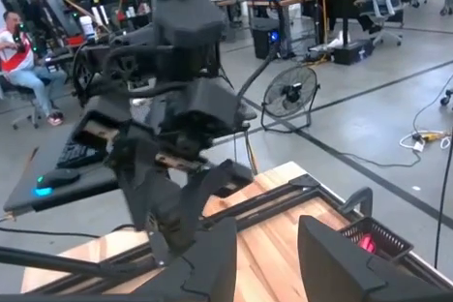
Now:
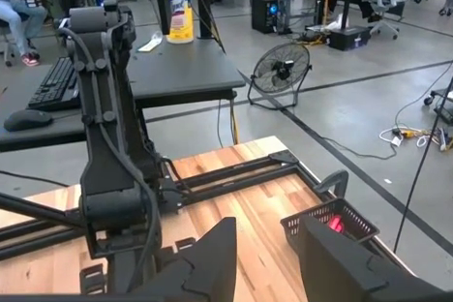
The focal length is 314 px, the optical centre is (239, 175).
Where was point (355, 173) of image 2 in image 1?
[381, 185]
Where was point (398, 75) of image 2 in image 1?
[408, 80]
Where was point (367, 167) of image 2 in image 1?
[392, 177]
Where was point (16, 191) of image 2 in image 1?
[52, 245]
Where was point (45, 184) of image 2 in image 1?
[78, 237]
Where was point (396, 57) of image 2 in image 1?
[403, 63]
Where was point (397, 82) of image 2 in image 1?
[409, 87]
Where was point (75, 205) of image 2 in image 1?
[108, 256]
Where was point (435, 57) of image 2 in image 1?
[443, 57]
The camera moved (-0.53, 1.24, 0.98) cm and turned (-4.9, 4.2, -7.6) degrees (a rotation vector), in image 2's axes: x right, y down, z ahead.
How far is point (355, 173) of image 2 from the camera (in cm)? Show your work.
Same point in image 1: (381, 185)
Lens distortion: small
Without the rotation = (381, 185) rotated by (4.9, -4.2, 7.6) degrees = (353, 175)
Parallax in x = 353 − 355 = -2 px, too small to triangulate
Depth by eye ≈ 218.8 cm
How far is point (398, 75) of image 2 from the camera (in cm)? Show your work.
Same point in image 1: (408, 80)
Lens distortion: small
Without the rotation = (408, 80) rotated by (4.9, -4.2, 7.6) degrees = (396, 76)
Parallax in x = 396 − 398 = -2 px, too small to triangulate
Depth by eye ≈ 363.1 cm
